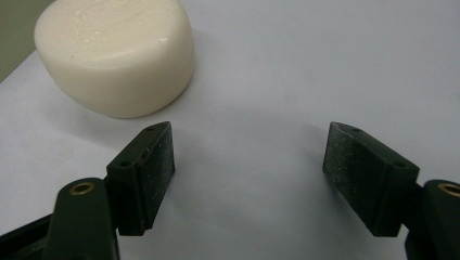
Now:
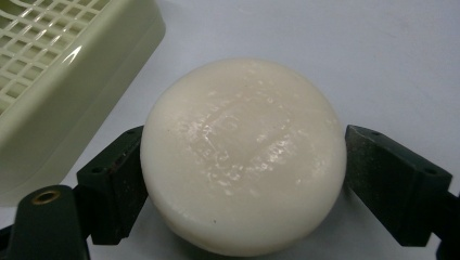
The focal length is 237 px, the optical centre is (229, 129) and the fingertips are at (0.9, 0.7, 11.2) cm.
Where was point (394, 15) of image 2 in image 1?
out of view
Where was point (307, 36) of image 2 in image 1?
out of view
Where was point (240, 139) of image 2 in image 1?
[105, 16]
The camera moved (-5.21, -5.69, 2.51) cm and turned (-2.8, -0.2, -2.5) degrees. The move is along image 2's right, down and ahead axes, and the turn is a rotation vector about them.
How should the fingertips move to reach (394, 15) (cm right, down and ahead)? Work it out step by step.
Match in image 1: out of view, so can't triangulate
Depth by eye ≈ 14.8 cm
Right of the camera = (x - centre x) * depth / focal length = (394 - 229) * 14.8 / 237 = 10.3 cm
Down from the camera = (y - centre y) * depth / focal length = (15 - 129) * 14.8 / 237 = -7.1 cm
From the fingertips = (right, down, depth) - fingertips = (10.3, -7.1, 14.8) - (0.9, 0.7, 11.2) = (9.4, -7.8, 3.6) cm
Is that point where the fingertips would close? no
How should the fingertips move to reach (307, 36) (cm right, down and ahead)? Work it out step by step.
Match in image 1: out of view, so can't triangulate
Depth by eye ≈ 13.9 cm
Right of the camera = (x - centre x) * depth / focal length = (307 - 229) * 13.9 / 237 = 4.6 cm
Down from the camera = (y - centre y) * depth / focal length = (36 - 129) * 13.9 / 237 = -5.5 cm
From the fingertips = (right, down, depth) - fingertips = (4.6, -5.5, 13.9) - (0.9, 0.7, 11.2) = (3.7, -6.2, 2.7) cm
Is that point where the fingertips would close? no
